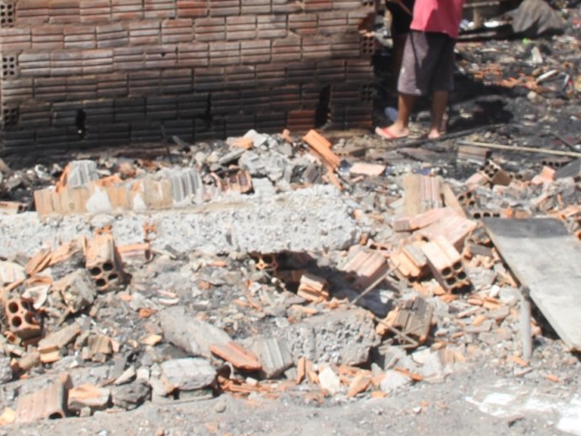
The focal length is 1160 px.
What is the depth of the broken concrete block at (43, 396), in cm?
487.1
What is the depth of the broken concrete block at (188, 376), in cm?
506.6
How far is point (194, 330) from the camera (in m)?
5.391
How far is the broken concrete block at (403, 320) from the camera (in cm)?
558.6
